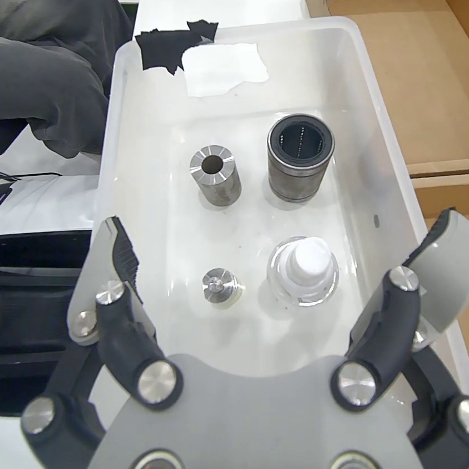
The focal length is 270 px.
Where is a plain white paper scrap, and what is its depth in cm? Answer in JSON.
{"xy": [215, 69], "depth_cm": 24.0}
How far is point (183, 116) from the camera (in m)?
0.290
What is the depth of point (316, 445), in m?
0.049
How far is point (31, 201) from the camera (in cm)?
52.4
